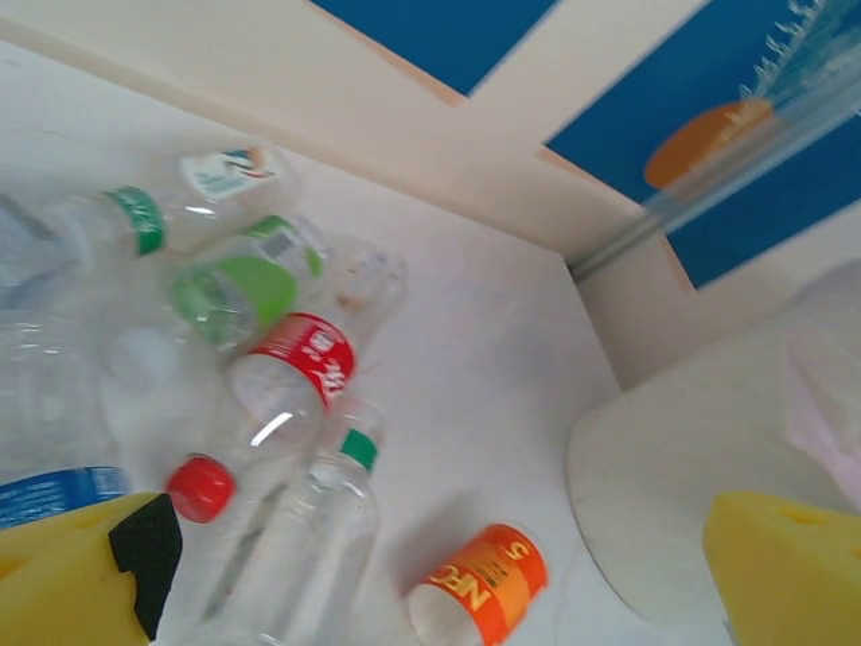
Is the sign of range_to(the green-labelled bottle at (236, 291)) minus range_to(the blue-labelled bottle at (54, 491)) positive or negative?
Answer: positive
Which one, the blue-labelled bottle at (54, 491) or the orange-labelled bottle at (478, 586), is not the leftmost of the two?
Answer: the orange-labelled bottle
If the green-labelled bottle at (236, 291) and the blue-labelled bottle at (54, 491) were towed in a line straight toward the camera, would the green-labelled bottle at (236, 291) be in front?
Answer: no
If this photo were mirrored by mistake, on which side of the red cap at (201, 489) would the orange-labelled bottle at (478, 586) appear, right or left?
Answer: left
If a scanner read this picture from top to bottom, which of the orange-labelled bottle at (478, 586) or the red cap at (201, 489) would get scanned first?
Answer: the red cap
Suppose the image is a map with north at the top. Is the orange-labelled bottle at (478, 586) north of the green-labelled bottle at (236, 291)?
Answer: no
